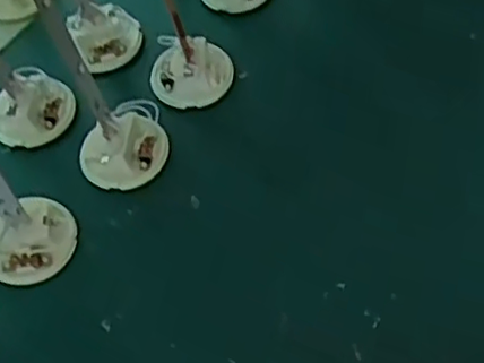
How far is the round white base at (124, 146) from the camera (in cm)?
31.8
